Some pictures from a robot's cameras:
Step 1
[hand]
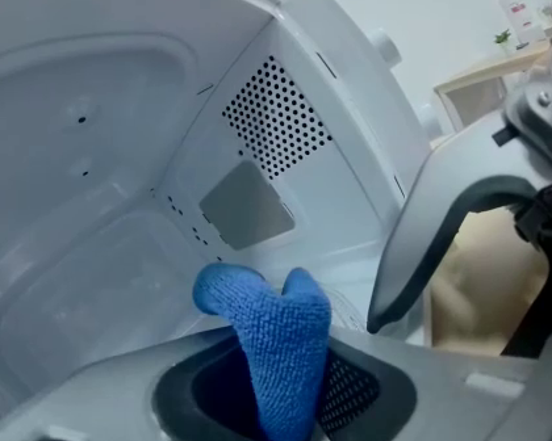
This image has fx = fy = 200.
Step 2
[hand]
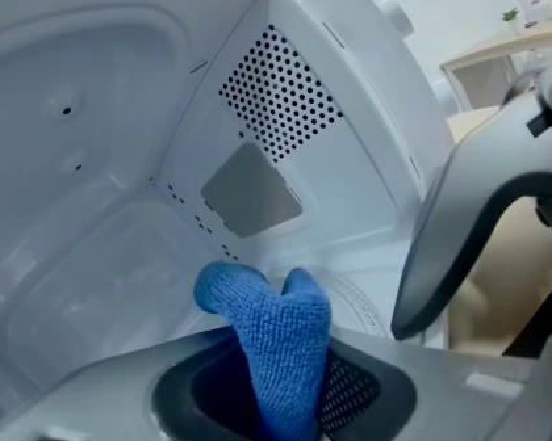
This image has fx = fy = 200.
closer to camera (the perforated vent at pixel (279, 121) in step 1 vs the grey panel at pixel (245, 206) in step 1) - the perforated vent
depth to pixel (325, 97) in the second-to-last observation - 10.3 cm
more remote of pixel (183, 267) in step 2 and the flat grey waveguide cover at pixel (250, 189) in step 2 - pixel (183, 267) in step 2
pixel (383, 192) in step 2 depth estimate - 11.4 cm
